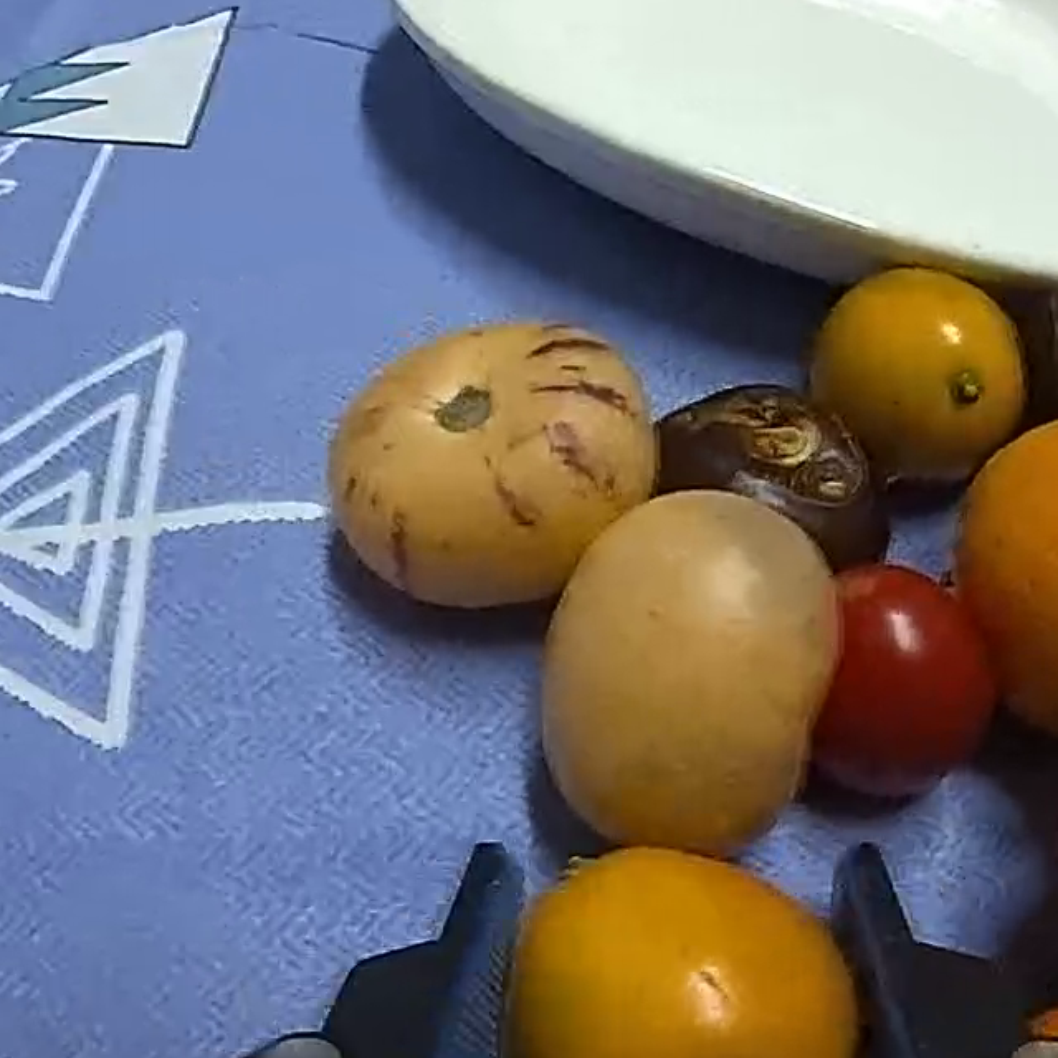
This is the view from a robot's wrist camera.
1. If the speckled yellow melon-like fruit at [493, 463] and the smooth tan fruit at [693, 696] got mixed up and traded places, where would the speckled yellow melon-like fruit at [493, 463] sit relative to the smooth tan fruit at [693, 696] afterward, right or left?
right
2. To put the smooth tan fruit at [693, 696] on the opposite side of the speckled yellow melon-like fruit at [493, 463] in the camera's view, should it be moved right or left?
left
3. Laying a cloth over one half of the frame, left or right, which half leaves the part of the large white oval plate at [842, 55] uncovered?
left
